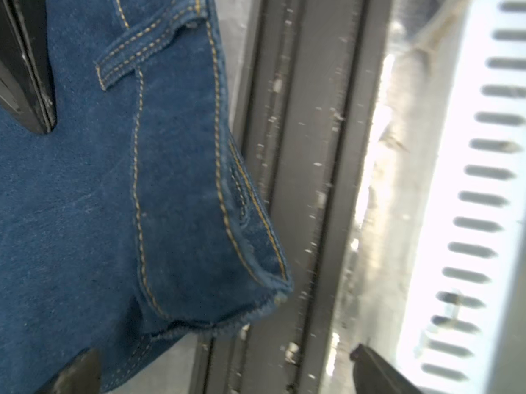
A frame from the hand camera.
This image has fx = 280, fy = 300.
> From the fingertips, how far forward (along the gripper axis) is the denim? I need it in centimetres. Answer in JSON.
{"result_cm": 7.4}
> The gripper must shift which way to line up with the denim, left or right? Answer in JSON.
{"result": "left"}
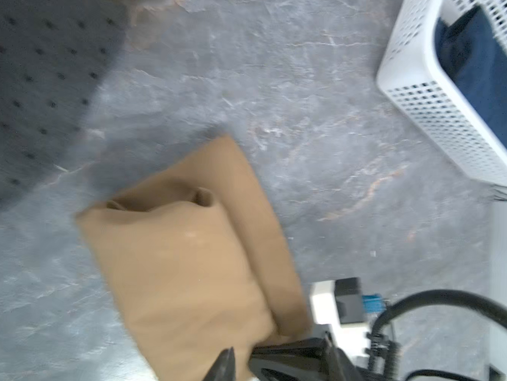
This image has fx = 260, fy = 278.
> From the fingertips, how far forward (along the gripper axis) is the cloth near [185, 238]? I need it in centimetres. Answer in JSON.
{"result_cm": 11.6}
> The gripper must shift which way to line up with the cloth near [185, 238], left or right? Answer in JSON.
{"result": "left"}
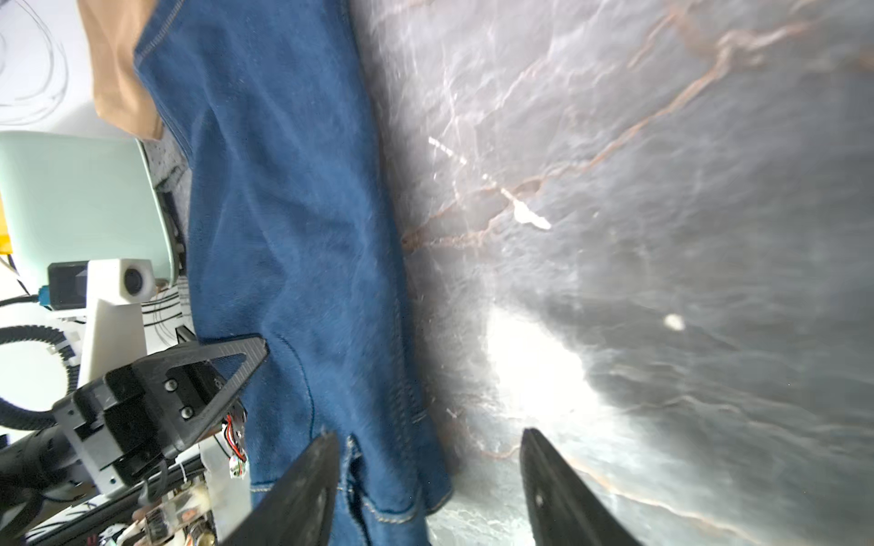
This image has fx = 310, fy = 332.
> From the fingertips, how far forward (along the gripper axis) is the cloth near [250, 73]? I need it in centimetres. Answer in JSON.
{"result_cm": 15.2}
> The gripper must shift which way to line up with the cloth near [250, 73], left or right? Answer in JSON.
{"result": "left"}
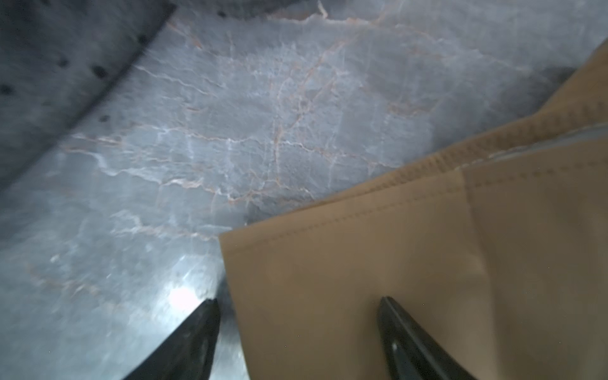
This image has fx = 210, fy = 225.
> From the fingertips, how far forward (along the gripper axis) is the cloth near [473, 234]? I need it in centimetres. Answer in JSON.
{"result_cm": 1.6}
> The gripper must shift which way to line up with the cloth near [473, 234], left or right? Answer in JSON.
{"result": "right"}
